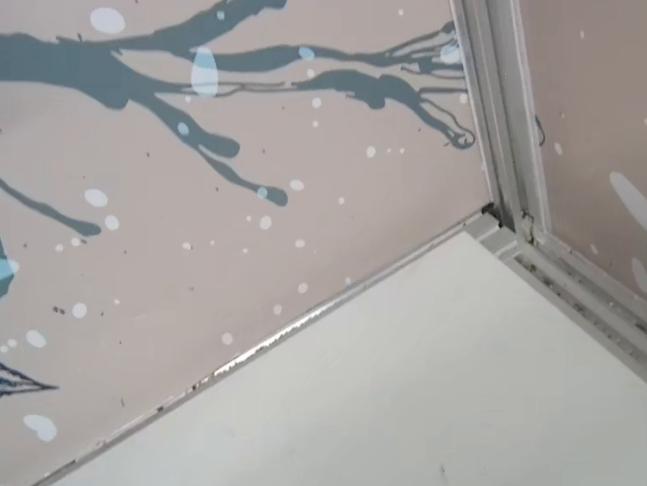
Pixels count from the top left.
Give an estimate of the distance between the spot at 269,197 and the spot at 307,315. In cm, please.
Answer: 11.3 cm
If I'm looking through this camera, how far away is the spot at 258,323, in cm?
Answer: 53.5 cm
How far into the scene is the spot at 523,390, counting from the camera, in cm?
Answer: 37.0 cm
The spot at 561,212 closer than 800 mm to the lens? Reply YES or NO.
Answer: YES
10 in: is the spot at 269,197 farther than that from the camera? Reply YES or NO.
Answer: YES
